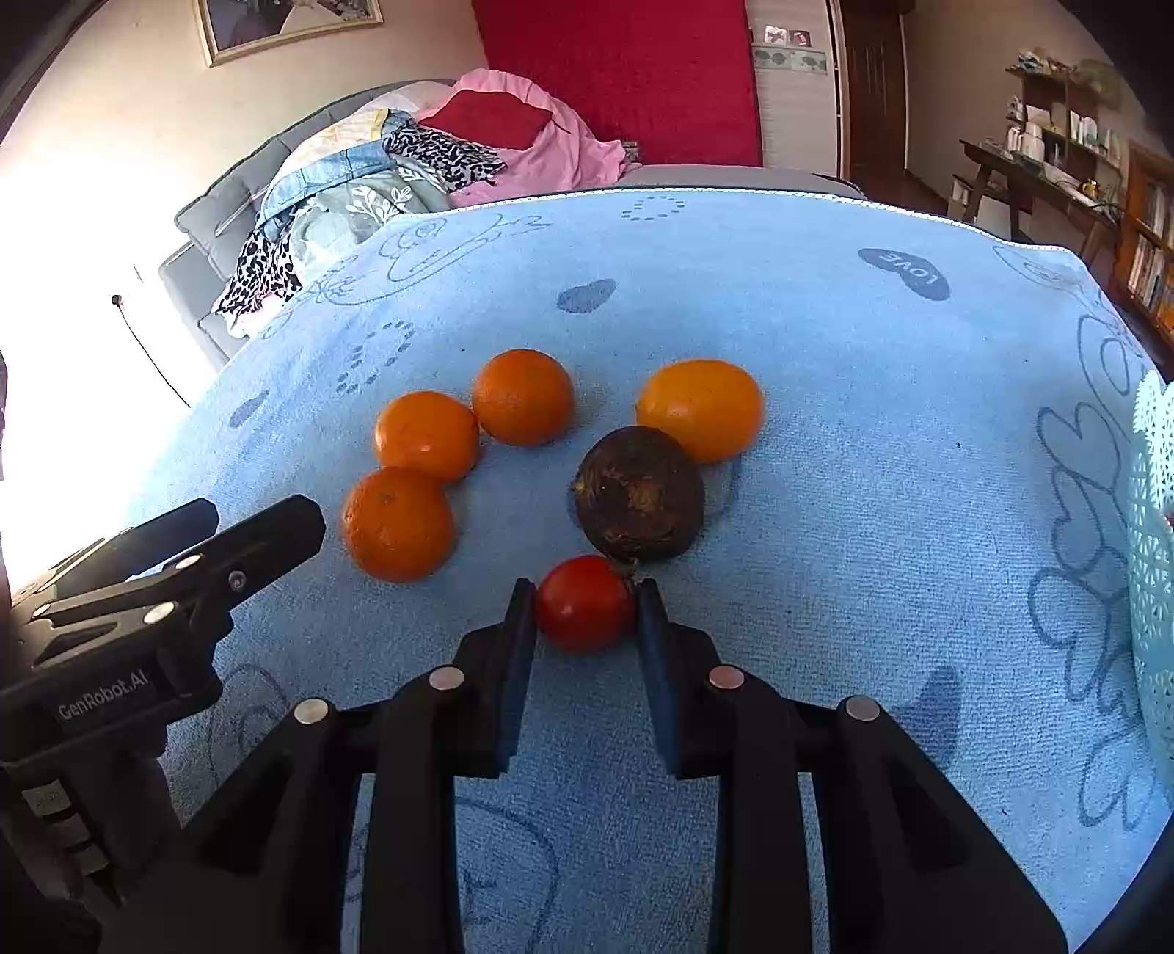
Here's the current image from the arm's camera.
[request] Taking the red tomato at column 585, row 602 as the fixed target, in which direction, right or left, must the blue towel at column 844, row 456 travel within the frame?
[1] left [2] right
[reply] 1
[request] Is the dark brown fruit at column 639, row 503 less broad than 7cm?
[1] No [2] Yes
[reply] 2
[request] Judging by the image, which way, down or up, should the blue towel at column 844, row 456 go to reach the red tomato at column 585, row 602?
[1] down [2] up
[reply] 1
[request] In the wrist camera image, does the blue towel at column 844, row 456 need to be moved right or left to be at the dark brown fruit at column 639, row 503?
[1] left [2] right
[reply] 1
